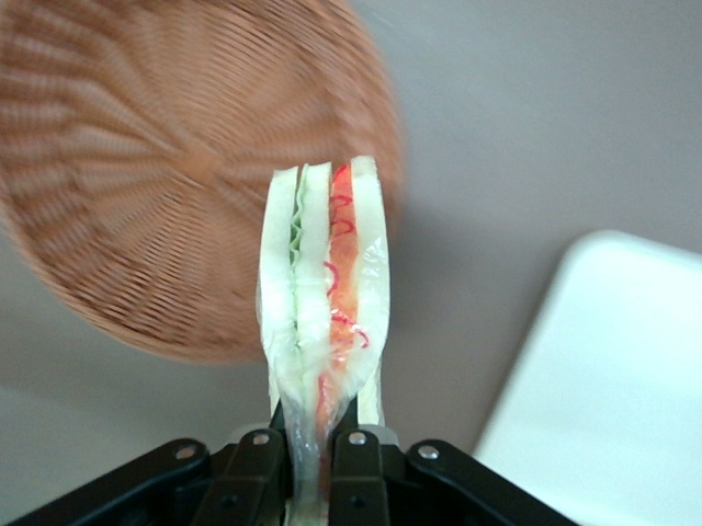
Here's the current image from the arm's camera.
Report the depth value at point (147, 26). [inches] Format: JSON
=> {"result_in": 11.7}
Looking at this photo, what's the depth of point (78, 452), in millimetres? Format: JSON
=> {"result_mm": 436}
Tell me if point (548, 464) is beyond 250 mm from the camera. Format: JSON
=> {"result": true}
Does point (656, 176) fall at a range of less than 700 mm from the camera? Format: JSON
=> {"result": true}
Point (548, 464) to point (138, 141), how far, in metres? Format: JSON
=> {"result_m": 0.448}
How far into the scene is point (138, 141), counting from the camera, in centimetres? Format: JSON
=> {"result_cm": 32.4}
